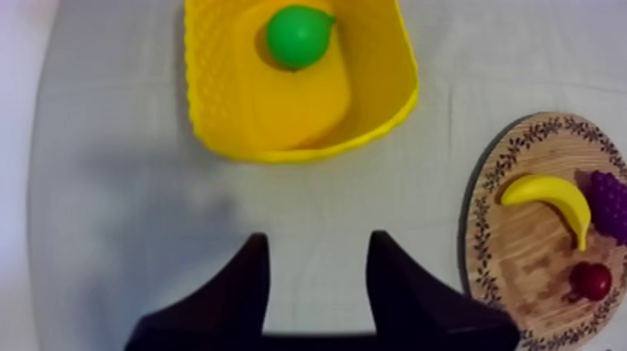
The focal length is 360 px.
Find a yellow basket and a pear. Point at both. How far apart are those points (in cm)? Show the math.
Yellow basket: pixel (210, 93), depth ≈ 31.0 cm
Pear: pixel (297, 35), depth ≈ 33.5 cm
Offset across the image ≈ 9.9 cm
Depth offset = 33.5 - 31.0 = 2.5 cm
Straight-line distance = √(offset across the image² + depth offset²) = √(9.9² + 2.5²) = 10.2 cm
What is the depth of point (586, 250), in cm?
38.2
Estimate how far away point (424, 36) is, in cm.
42.3
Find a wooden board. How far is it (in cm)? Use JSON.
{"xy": [522, 270], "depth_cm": 38.0}
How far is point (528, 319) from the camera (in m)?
0.366
